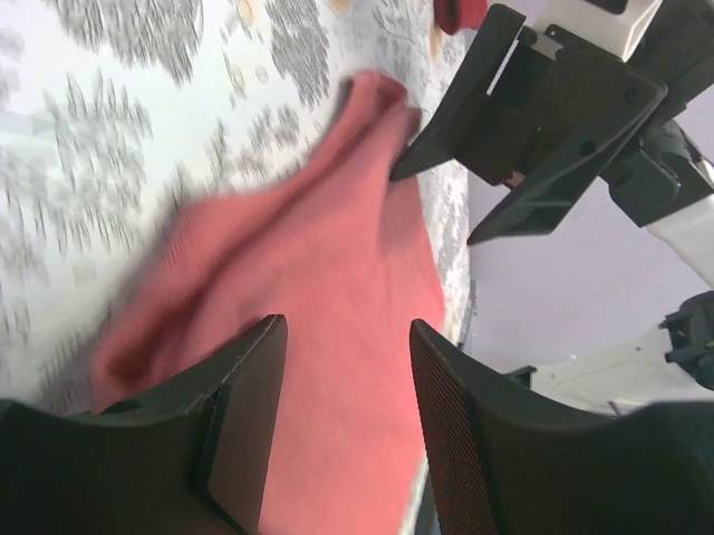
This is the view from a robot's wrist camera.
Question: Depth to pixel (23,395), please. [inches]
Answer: Depth: 3.7 inches.

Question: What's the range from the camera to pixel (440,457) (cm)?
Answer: Looks like 9.7 centimetres.

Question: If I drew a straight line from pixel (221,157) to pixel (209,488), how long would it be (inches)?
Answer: Looks like 4.4 inches.

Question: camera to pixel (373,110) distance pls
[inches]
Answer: 10.5 inches from the camera.

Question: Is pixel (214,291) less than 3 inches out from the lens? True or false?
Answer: false

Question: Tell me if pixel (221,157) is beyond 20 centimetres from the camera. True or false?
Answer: false

